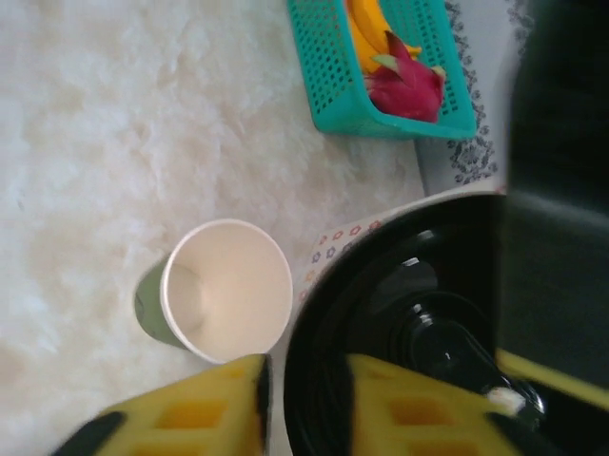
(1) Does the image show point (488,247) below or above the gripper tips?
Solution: Above.
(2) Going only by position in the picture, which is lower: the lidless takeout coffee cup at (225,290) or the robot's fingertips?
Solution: The robot's fingertips.
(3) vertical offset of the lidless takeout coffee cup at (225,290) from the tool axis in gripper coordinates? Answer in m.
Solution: Down by 0.109m.
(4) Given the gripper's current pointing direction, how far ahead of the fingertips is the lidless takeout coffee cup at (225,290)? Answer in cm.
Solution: 19.5cm.
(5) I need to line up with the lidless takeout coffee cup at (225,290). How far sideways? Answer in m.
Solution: Left by 0.066m.
